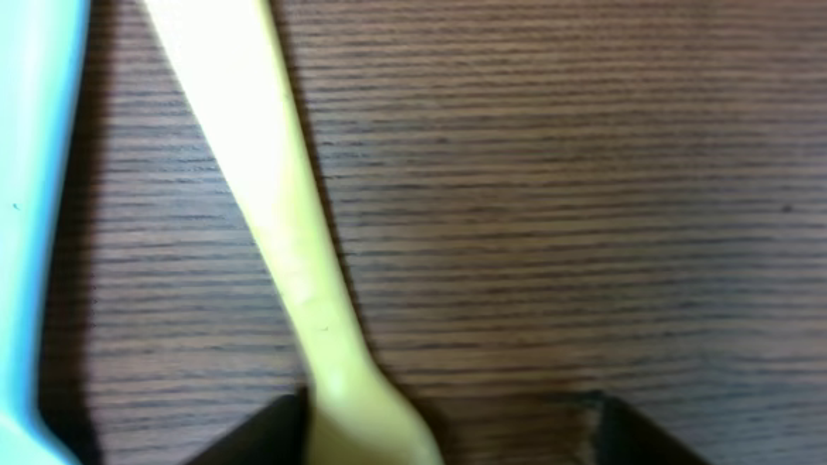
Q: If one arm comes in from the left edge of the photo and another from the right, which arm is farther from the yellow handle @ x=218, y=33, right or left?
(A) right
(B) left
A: (A) right
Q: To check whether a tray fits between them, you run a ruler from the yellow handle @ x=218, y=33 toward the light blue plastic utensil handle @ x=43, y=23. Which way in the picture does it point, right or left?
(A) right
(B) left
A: (B) left
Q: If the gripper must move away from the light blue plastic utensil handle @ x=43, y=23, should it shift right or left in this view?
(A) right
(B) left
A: (A) right
